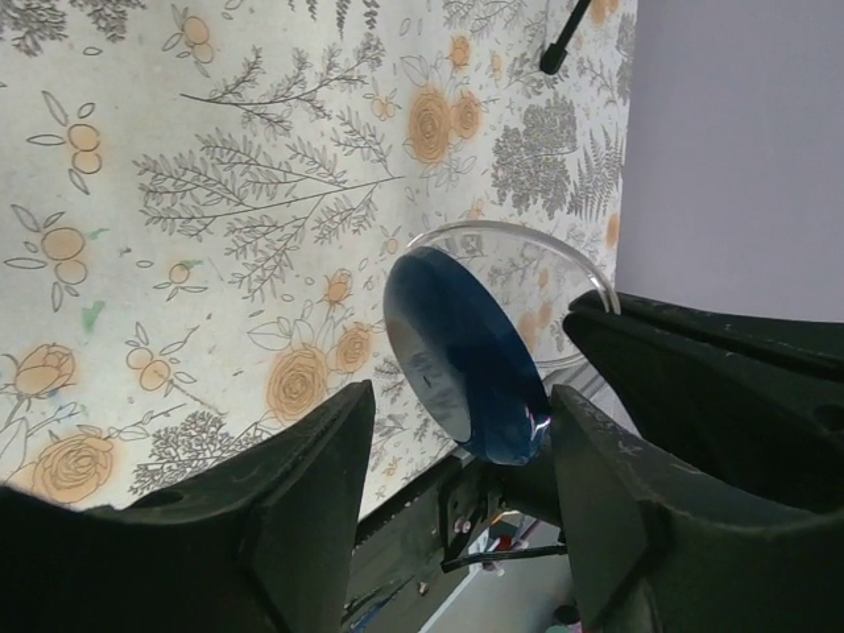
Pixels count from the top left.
### Report the longest visible dimension of the blue dish. No need to be exact.
0.07 meters, roughly.

